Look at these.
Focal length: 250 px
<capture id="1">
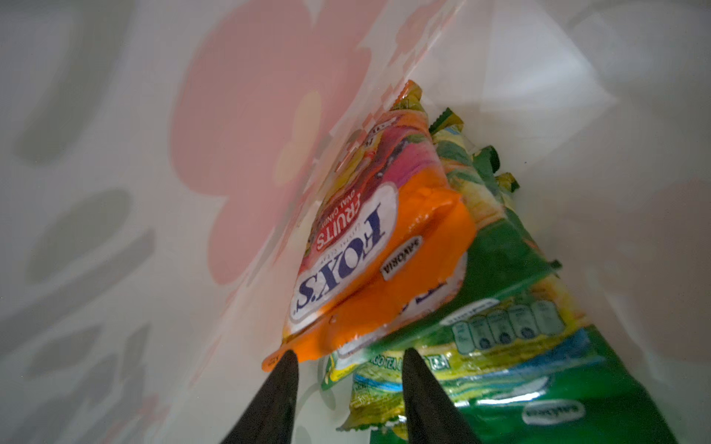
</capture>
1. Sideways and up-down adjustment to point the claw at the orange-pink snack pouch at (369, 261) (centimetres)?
right by 1.0cm and up by 2.4cm
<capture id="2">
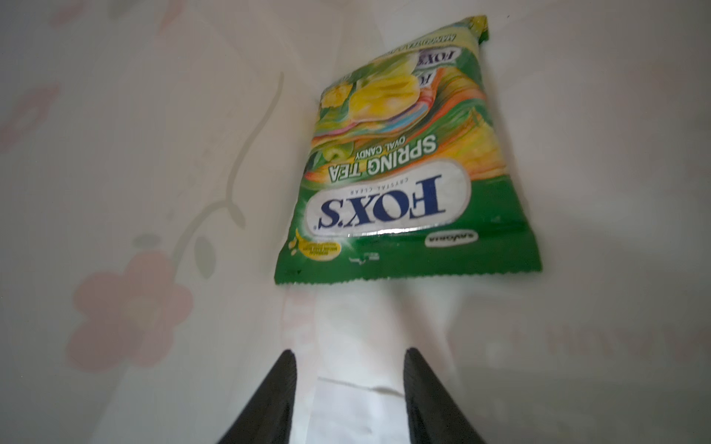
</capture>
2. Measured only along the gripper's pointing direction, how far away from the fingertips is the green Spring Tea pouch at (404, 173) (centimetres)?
7.4cm
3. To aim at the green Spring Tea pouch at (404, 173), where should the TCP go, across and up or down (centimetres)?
right by 3.2cm and up by 4.7cm
